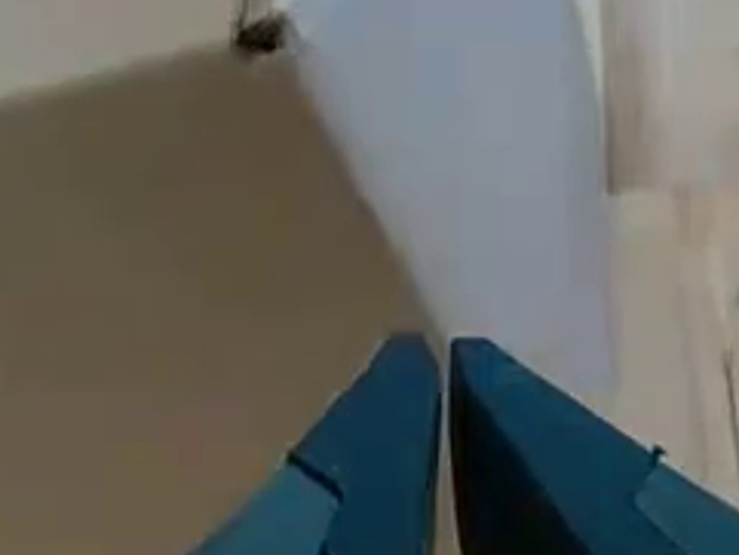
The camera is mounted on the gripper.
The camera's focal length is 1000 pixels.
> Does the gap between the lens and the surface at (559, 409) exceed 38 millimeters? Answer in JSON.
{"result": true}
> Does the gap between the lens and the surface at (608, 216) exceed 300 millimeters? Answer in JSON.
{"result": true}
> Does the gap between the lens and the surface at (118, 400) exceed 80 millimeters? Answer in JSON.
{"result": true}
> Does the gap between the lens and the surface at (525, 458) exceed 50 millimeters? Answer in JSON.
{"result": true}
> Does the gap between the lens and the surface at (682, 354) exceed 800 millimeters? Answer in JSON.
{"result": false}
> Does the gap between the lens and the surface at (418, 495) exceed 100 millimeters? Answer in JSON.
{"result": false}
